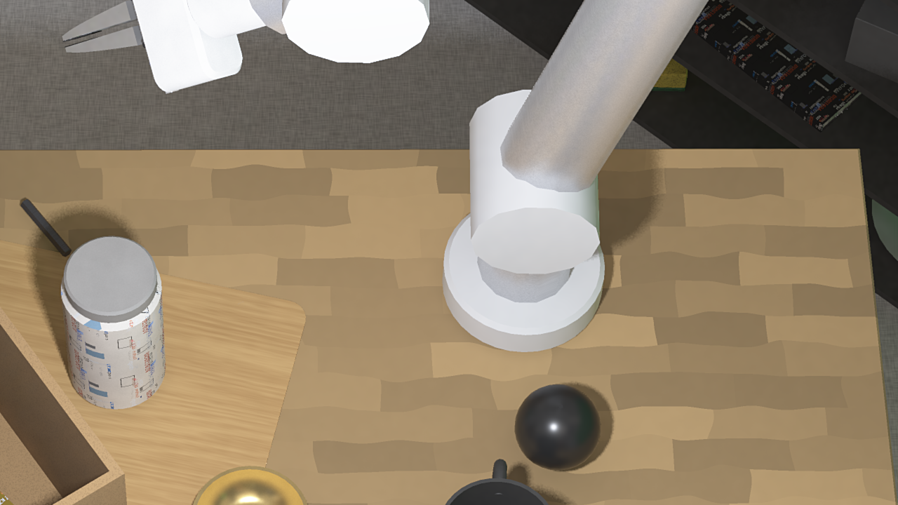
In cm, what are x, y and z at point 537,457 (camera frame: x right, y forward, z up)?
(6.7, 268.9, -15.7)

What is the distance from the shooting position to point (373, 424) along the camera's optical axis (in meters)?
2.740

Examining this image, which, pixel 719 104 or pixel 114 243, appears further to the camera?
pixel 719 104

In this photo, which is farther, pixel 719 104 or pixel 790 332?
pixel 719 104

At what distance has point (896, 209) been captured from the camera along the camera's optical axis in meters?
3.523

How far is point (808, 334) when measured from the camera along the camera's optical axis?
2.799 metres

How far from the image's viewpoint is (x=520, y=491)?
2.594m

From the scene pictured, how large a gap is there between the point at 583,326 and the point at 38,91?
1.128 meters

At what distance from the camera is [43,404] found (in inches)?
101.81

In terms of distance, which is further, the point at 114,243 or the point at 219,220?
the point at 219,220

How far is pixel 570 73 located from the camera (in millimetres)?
2519

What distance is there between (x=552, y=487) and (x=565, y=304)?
0.486 ft

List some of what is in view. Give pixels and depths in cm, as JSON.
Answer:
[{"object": "ball", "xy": [558, 427], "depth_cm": 267.4}]

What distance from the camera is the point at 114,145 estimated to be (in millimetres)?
3714

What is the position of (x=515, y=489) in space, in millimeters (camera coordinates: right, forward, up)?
(49, 2595, -175)

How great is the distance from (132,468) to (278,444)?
114 millimetres

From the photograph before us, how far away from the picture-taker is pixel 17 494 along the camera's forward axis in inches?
105.90

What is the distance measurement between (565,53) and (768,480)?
1.365ft
